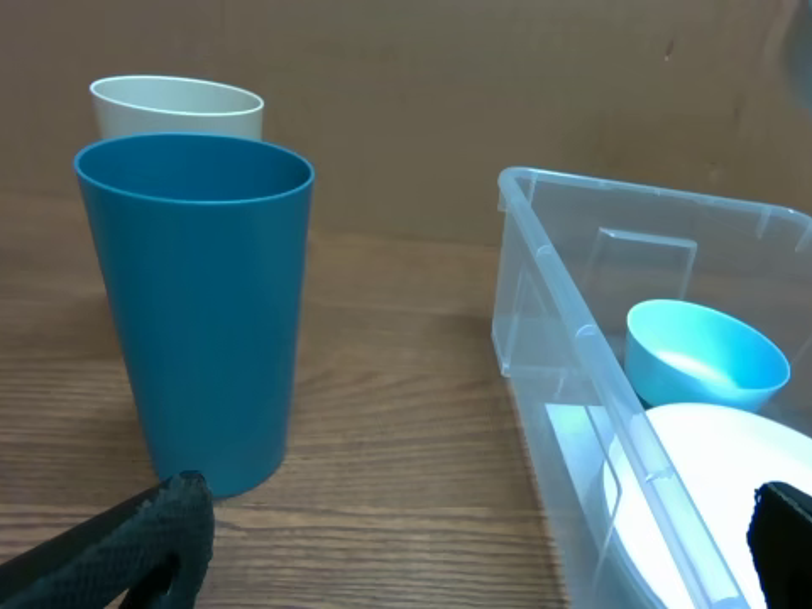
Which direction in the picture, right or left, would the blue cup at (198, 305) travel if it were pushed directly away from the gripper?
Left.

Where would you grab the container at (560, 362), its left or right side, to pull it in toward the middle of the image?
Left.

